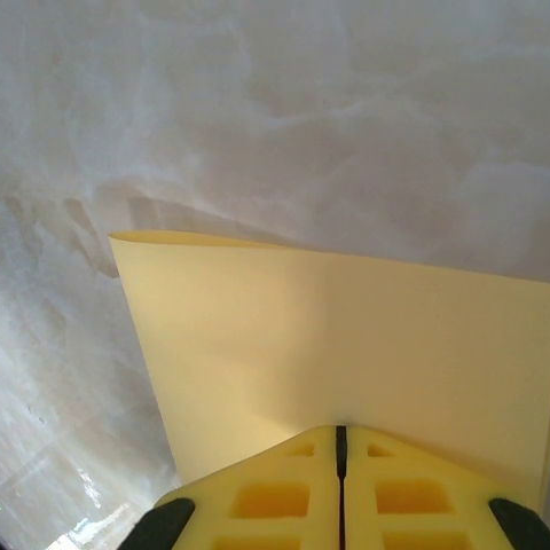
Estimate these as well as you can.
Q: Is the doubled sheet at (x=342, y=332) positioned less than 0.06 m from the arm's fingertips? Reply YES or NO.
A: YES.
